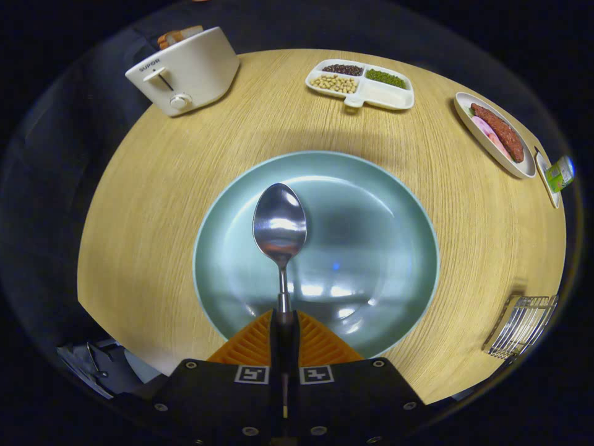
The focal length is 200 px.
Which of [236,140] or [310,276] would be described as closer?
[310,276]

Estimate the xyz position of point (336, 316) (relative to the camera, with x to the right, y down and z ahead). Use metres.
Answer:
(0.037, 0.095, 0.161)

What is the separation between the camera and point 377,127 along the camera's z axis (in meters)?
0.221

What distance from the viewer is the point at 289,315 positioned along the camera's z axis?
12.8cm

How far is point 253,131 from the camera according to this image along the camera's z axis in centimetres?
24.6

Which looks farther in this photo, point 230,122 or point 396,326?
point 230,122

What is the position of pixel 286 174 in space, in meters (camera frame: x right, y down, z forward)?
(-0.010, -0.053, 0.191)

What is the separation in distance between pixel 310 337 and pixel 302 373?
43 millimetres

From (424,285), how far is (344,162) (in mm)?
144

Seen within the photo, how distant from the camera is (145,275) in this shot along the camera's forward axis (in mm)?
204

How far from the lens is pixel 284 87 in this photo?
0.887 feet

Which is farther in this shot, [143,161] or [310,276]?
[143,161]

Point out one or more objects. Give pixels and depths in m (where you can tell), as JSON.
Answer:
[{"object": "plate", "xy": [380, 248], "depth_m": 0.171}, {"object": "toaster", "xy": [185, 71]}, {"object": "spoon", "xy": [279, 224], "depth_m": 0.165}, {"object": "wooden tabletop", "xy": [151, 204], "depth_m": 0.232}, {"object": "wire cutlery holder", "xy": [522, 325]}]

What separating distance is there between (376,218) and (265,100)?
0.267m

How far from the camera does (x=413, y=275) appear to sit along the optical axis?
0.504 feet

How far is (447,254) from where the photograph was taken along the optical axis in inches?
6.64

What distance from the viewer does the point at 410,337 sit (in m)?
0.153
